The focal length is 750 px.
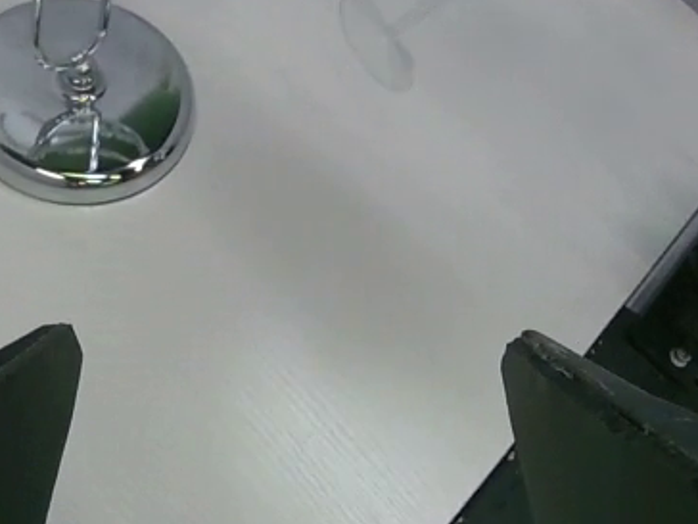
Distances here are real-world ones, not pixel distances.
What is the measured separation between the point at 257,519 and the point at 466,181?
0.908 feet

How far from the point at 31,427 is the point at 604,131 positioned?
0.570m

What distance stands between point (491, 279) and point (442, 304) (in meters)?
0.045

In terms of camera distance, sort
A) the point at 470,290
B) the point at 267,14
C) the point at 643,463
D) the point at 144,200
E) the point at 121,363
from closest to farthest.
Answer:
the point at 643,463
the point at 121,363
the point at 144,200
the point at 470,290
the point at 267,14

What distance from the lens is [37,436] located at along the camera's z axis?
0.124 metres

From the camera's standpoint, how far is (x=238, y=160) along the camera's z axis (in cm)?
48.9

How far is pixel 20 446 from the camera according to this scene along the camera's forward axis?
11.7 cm

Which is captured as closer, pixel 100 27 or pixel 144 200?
pixel 100 27

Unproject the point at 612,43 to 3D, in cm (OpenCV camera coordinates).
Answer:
(22.5, -18.8, 65.9)

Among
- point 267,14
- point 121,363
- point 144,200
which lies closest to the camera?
point 121,363

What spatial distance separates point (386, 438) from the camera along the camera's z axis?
44.7 centimetres

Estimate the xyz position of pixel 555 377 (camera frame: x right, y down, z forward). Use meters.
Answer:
(0.033, 0.019, 0.125)

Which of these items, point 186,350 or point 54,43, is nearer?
point 186,350

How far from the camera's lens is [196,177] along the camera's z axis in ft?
1.555

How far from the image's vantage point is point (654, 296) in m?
0.551

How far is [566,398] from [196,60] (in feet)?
1.457

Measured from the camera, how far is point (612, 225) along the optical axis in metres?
0.575

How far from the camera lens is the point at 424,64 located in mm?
578

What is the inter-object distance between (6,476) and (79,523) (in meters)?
0.292

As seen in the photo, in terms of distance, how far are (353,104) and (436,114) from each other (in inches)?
2.56

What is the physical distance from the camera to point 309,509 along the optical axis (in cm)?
41.5

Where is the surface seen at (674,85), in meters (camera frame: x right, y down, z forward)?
(0.277, -0.151, 0.663)
